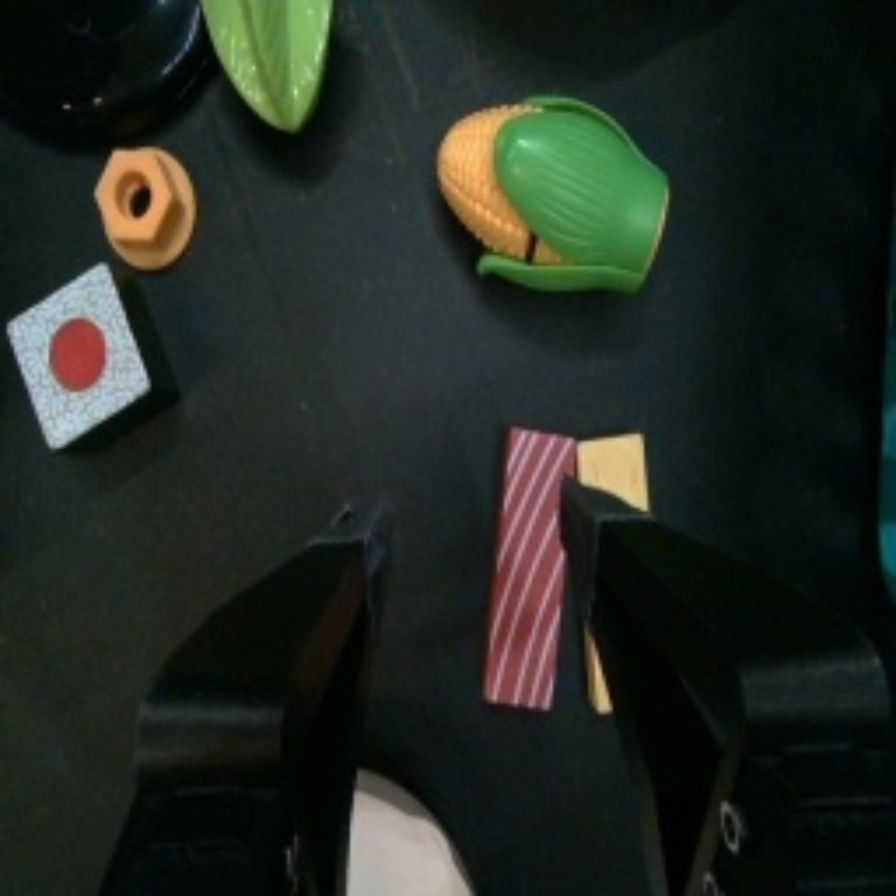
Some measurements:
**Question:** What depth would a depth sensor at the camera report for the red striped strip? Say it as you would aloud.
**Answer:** Twenty centimetres.

